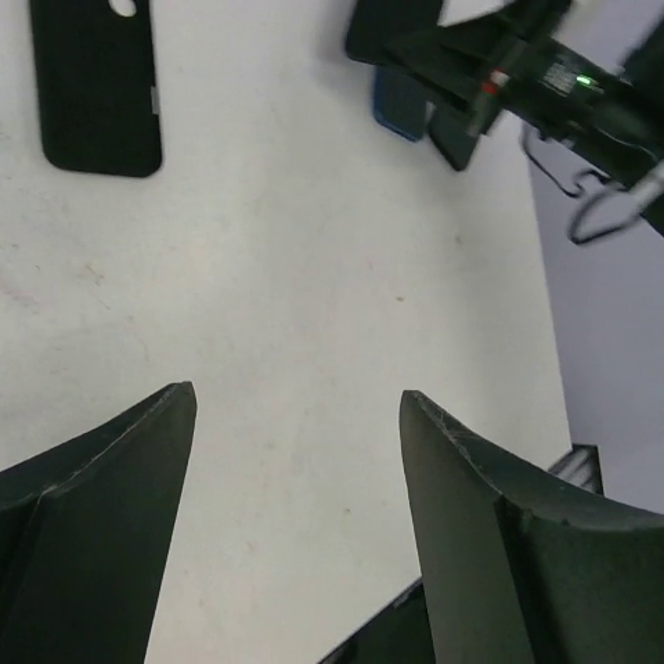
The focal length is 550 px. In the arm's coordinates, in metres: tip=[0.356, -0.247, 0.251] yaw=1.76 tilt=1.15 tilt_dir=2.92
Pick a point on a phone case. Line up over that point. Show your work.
Phone case: at (96, 58)
Going straight down, the gripper lands at: (53, 396)
Offset right in the image ≈ 0.010 m
Offset up in the image ≈ 0.215 m
Image right, in the arm's axes = (cos(yaw), sin(yaw)) = (cos(1.76), sin(1.76)) = (-0.188, 0.982)
Image up, in the arm's axes = (-sin(yaw), cos(yaw)) = (-0.982, -0.188)
Move = offset right × image right + offset up × image up = 0.010 × (-0.188, 0.982) + 0.215 × (-0.982, -0.188) = (-0.213, -0.031) m
Goal = tip + move = (0.356, -0.247) + (-0.213, -0.031) = (0.143, -0.278) m
Distance to move = √((-0.213)² + (-0.031)²) = 0.215 m
Already lined up (within 0.02 m)? 0.215 ≥ 0.02, so no
